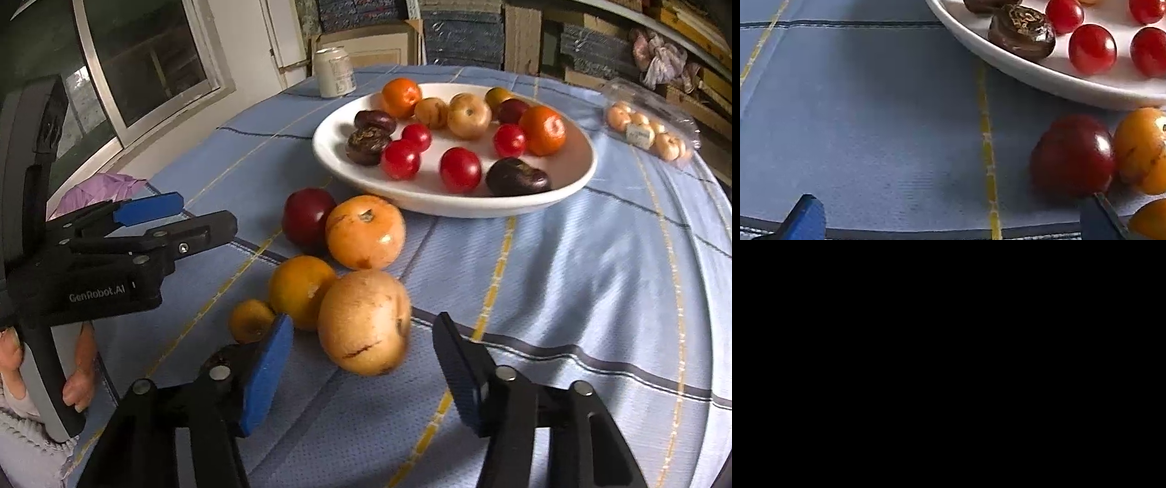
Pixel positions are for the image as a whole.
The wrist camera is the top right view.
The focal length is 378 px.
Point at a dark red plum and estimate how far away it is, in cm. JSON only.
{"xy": [1072, 156], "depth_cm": 15.3}
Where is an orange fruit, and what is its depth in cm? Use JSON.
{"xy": [1153, 149], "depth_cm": 15.1}
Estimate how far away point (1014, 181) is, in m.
0.179
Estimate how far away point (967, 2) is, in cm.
24.7
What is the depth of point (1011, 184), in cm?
17.8
